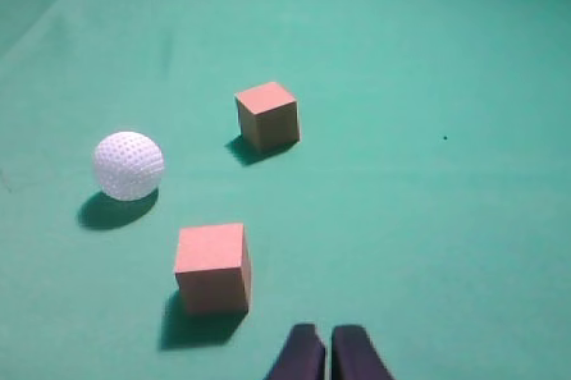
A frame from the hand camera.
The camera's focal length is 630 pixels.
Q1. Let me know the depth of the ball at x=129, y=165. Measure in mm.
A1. 348 mm

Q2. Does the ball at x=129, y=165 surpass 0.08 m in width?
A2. no

